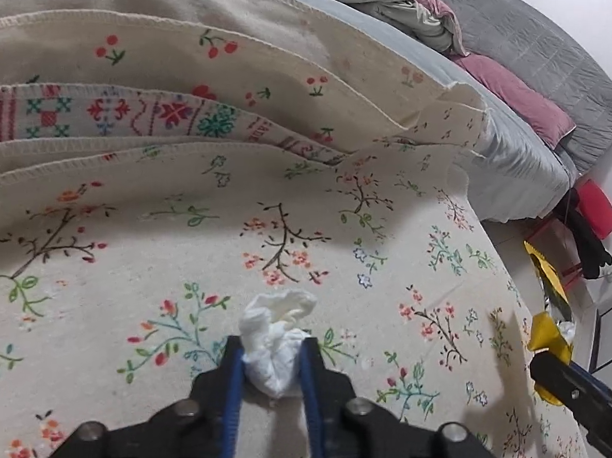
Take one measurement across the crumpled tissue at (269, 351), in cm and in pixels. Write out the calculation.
Real size ~ 4.2 cm
Edges: (262, 392), (281, 289)
Apparent size = sqrt((281 - 262)**2 + (392 - 289)**2) = 105 px
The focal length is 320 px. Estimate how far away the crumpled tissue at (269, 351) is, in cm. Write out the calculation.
Depth = focal length * real size / apparent size = 320 * 4.2 / 105 = 12.8 cm
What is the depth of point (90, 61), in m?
0.085
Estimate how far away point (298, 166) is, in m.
0.189
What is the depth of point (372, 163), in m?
0.230
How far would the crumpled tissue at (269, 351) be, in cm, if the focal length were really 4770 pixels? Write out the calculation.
Depth = focal length * real size / apparent size = 4770 * 4.2 / 105 = 190.8 cm
